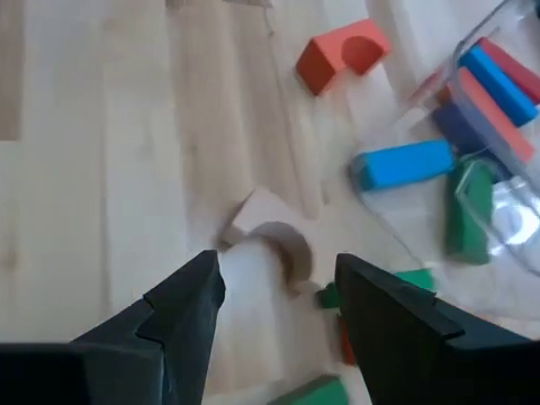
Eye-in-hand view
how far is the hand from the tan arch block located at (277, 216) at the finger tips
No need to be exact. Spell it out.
Nine centimetres.
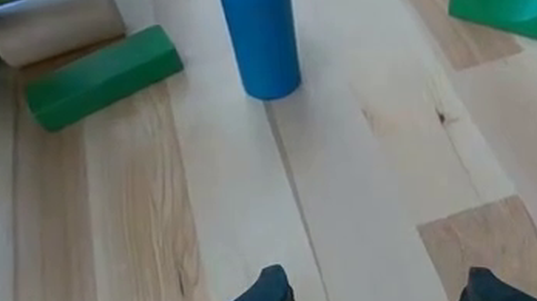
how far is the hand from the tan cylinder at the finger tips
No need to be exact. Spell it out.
Twenty-three centimetres.
